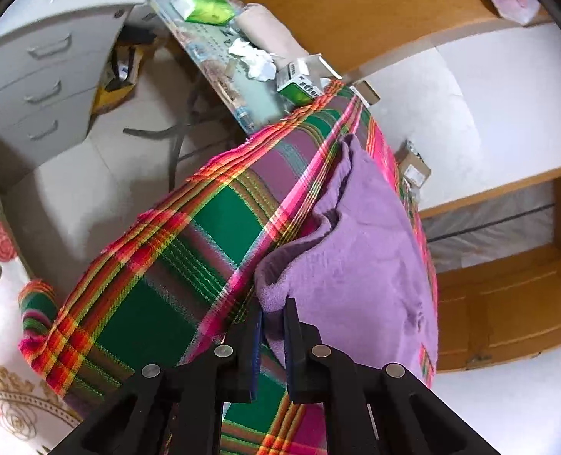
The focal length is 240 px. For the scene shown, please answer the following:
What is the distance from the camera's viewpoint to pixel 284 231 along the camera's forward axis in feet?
0.557

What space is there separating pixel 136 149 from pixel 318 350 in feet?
3.124

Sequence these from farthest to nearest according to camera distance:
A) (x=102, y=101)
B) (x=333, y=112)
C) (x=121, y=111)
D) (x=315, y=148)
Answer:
(x=121, y=111), (x=102, y=101), (x=333, y=112), (x=315, y=148)

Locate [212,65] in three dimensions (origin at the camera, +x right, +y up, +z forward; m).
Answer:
(-0.120, 0.296, 0.346)

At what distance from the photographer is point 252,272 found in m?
0.138

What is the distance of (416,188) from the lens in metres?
1.245

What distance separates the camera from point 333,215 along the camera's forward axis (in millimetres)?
214

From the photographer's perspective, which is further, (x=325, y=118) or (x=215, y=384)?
(x=325, y=118)

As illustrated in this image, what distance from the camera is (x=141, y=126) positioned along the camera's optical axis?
78.8 centimetres

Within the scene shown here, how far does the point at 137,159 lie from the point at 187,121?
29.5 cm

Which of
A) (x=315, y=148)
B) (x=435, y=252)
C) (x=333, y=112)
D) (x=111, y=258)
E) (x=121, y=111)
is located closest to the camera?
(x=111, y=258)

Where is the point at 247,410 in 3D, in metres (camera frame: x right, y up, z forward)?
(-0.018, -0.104, 0.105)

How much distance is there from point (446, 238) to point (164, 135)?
217.0cm

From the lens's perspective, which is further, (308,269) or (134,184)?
(134,184)

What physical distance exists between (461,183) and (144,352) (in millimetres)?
1720

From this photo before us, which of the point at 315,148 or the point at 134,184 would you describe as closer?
the point at 315,148

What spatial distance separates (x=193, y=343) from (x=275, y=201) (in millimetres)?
111

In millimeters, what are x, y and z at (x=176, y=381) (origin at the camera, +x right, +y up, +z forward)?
(-35, -51, 62)

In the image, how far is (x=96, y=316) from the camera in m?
0.071

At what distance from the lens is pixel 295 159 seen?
20.7 centimetres

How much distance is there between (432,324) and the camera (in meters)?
0.516

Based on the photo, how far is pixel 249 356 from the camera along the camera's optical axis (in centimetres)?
7.6

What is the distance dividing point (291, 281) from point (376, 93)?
4.788ft
